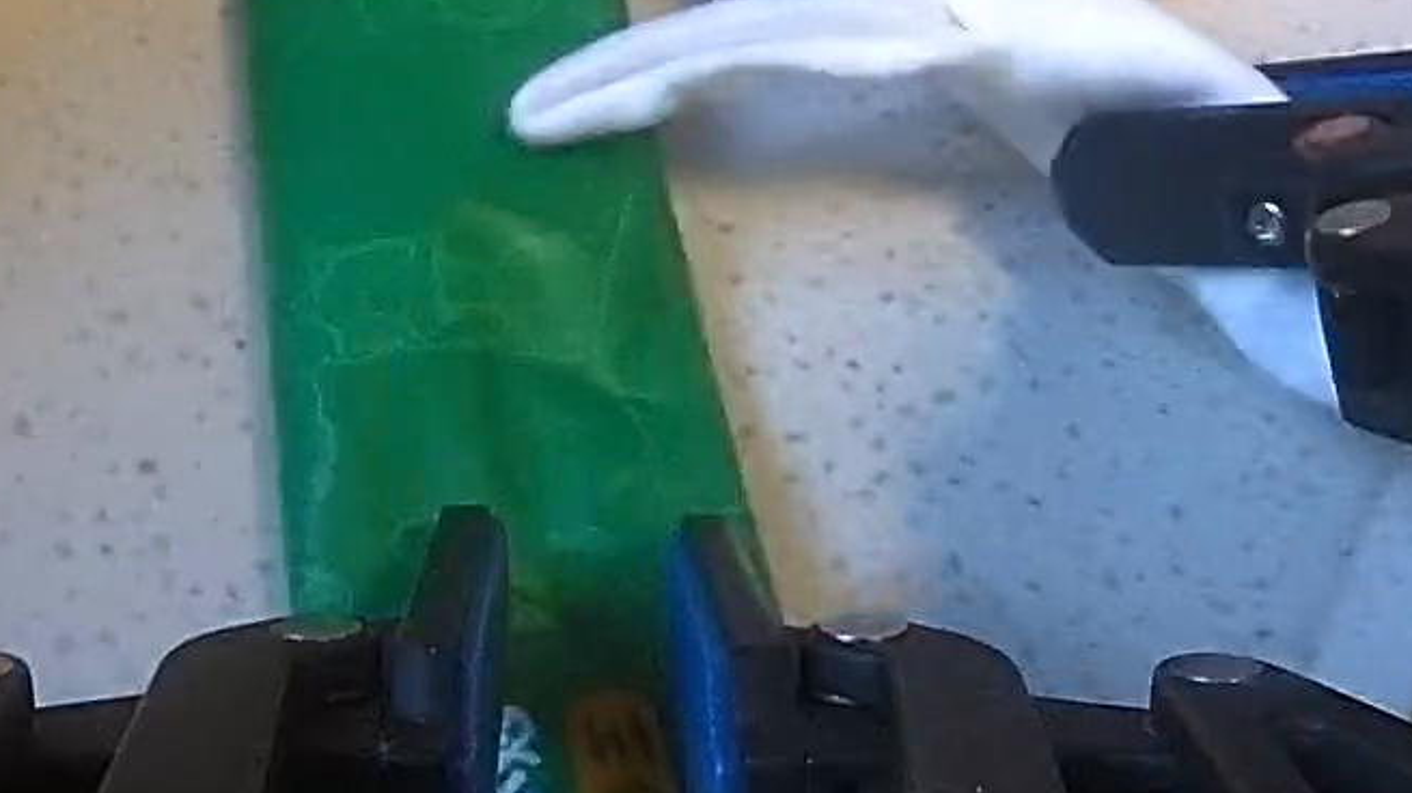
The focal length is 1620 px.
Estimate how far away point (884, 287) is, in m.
0.219
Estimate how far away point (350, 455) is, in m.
0.182
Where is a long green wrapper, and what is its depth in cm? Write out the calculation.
Location: (473, 307)
Endpoints: (278, 461), (705, 355)
Apparent span = √((705 − 278)² + (461 − 355)²) = 440 px
Real span ≈ 5.2 cm
Distance = focal length × real span / apparent span = 1620 × 5.2 / 440 = 19.1 cm
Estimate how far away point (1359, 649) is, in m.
0.183
